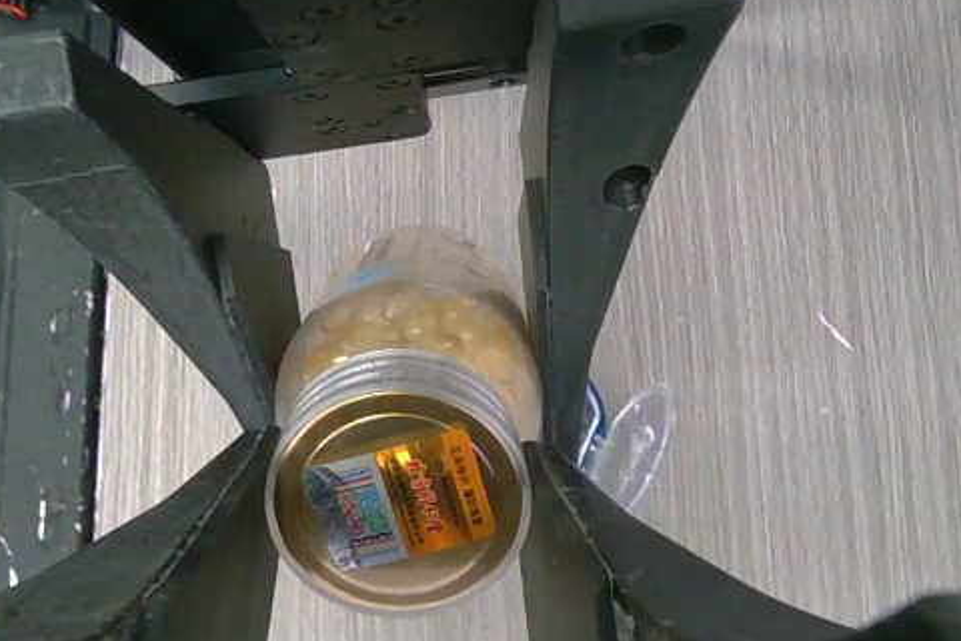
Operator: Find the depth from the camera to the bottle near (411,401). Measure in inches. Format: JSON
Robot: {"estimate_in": 5.0}
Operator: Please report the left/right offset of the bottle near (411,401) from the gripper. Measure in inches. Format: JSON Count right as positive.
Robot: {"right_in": 0.1}
